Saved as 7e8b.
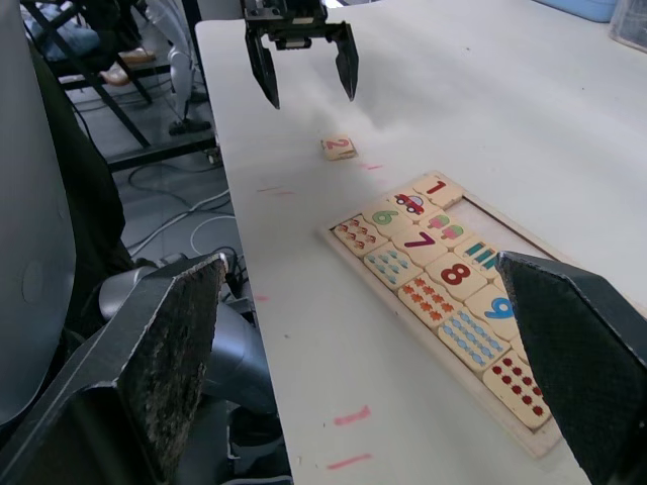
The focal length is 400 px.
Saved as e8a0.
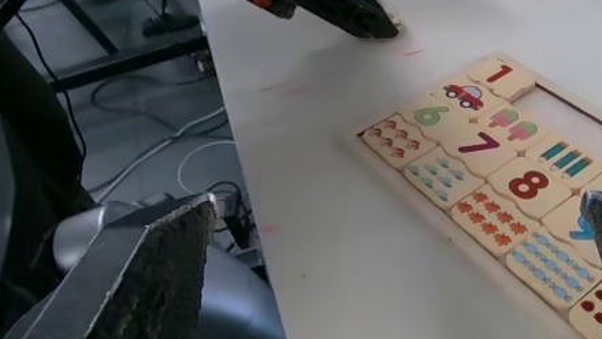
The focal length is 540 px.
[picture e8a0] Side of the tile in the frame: right.
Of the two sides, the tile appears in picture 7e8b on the right.
